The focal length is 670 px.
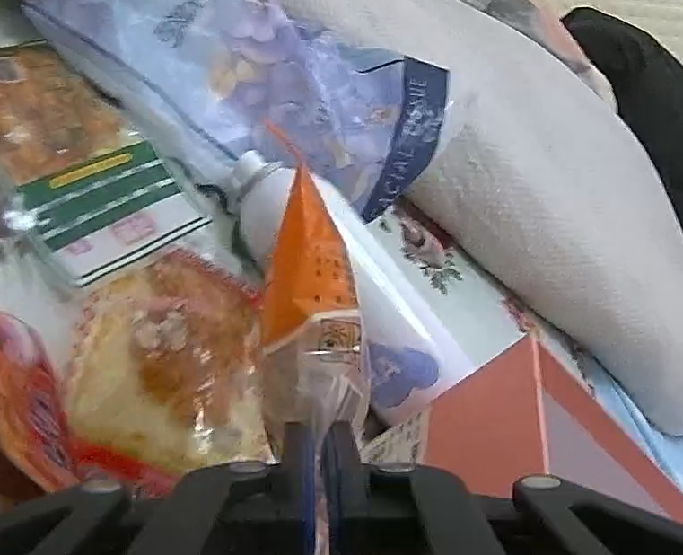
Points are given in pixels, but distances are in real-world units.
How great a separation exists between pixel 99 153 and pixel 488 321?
1.143 ft

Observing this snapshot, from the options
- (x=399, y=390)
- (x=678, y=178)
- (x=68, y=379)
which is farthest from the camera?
(x=678, y=178)

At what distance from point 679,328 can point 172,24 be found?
62.2 cm

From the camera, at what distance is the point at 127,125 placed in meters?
0.326

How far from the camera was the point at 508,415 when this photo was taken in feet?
0.795

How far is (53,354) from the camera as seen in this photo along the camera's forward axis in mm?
236

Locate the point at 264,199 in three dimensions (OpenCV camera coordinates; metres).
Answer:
(-0.040, -0.041, 0.347)

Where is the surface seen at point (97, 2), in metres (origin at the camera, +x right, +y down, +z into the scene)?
(-0.132, -0.151, 0.325)

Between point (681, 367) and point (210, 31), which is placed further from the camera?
point (681, 367)

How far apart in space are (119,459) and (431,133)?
263mm

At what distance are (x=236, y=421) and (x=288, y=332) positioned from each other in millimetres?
158

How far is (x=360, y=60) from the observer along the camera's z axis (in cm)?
43.3

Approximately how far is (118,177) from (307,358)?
204 millimetres

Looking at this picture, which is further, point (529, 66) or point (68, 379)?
point (529, 66)

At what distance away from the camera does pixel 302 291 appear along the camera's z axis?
0.147m

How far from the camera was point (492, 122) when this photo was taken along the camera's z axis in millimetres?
594

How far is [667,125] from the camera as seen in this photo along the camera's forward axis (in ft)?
3.472

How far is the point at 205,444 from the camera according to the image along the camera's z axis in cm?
26.5

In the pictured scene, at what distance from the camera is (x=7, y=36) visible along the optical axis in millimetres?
317

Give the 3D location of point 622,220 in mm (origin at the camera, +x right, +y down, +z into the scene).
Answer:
(324, -65, 719)

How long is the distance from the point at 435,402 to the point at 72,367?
155 millimetres

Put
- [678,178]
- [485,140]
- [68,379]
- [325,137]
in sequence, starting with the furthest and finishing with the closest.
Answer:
[678,178], [485,140], [325,137], [68,379]

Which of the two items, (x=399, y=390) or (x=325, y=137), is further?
(x=325, y=137)
